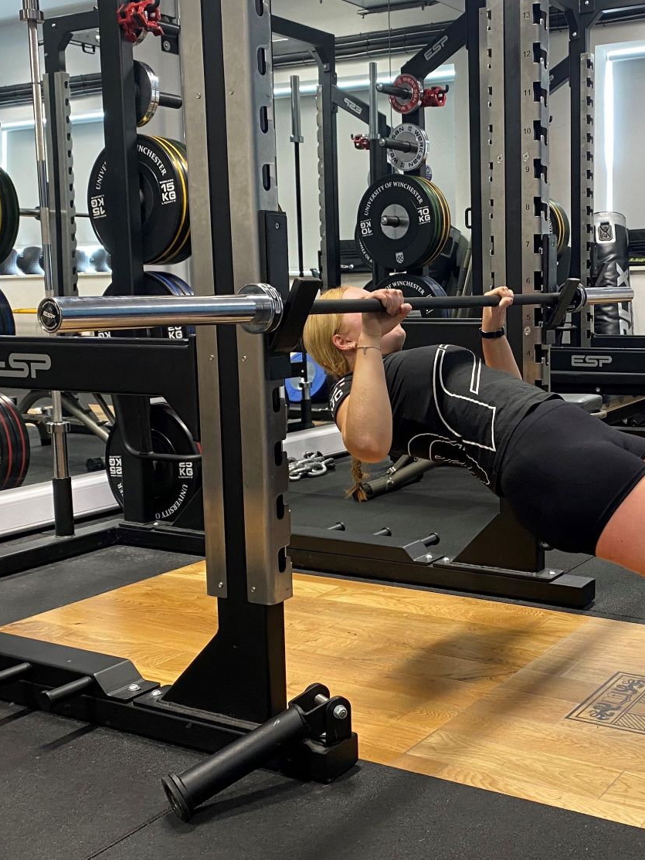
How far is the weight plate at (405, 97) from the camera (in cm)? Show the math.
Edge pixels: (406, 74), (406, 113)
True size ≈ 21.5 cm
Size in pixels = 113 − 74 = 39 px
Focal length ≈ 1030 px
Distance from the camera = focal length × true size ÷ size in pixels = 1030 × 21.5 ÷ 39 = 567.8 cm
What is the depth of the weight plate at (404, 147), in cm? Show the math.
Edge pixels: (407, 123), (407, 172)
True size ≈ 26.3 cm
Size in pixels = 172 − 123 = 49 px
Distance from the camera = focal length × true size ÷ size in pixels = 1030 × 26.3 ÷ 49 = 552.8 cm
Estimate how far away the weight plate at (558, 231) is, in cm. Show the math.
Edge pixels: (551, 200), (559, 256)
True size ≈ 33.4 cm
Size in pixels = √((559 − 551)² + (256 − 200)²) = 57 px
Distance from the camera = focal length × true size ÷ size in pixels = 1030 × 33.4 ÷ 57 = 603.5 cm
